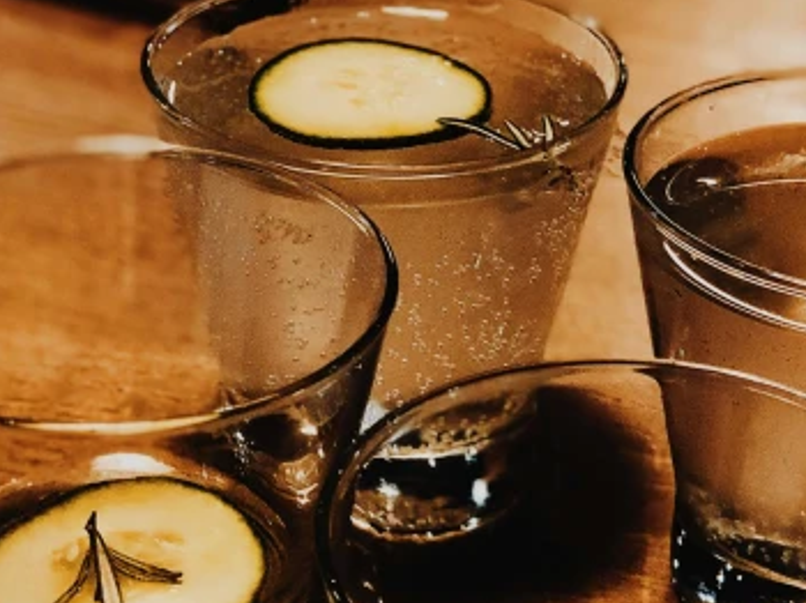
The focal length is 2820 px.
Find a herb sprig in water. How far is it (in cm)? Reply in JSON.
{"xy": [523, 143], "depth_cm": 48.2}
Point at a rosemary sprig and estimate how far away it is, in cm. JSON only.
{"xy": [111, 581], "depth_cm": 41.9}
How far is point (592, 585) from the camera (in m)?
0.456
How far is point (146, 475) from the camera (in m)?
0.434
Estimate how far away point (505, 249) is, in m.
0.482
